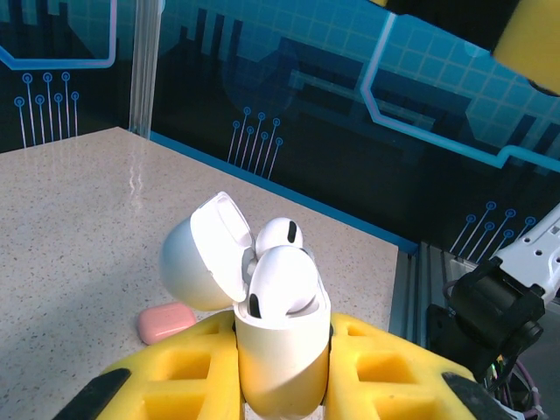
* **line length the point at (419, 327) to the desk at (70, 218):** 53.5 cm
* **depth to the desk at (70, 218):** 49.4 cm
* **the point at (419, 327) farther than the point at (350, 368) by:** 43.0 cm
* **real distance the point at (350, 368) to the point at (448, 184):** 68.2 cm
* **closer: the point at (515, 81) or the point at (448, 184):** The point at (515, 81)
* **the point at (44, 115) camera depth:** 63.8 cm
* **the point at (44, 115) to the point at (515, 81) straight line:** 84.7 cm
* **d(the point at (354, 52), the point at (394, 207)):** 32.0 cm
